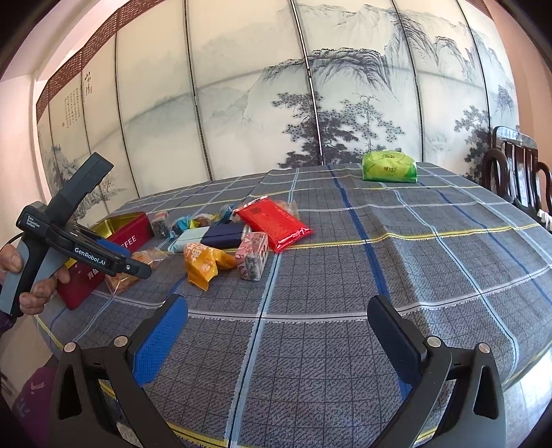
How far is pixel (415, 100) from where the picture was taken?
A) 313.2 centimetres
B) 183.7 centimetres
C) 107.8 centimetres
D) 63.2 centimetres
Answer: D
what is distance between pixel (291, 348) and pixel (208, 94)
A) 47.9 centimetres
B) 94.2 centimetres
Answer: B
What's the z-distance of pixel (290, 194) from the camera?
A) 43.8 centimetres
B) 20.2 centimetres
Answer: A
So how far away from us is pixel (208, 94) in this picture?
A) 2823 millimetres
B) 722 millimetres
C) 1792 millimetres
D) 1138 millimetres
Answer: B
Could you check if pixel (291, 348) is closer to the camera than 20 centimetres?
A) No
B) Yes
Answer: B
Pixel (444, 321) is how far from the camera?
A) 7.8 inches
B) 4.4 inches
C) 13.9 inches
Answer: B
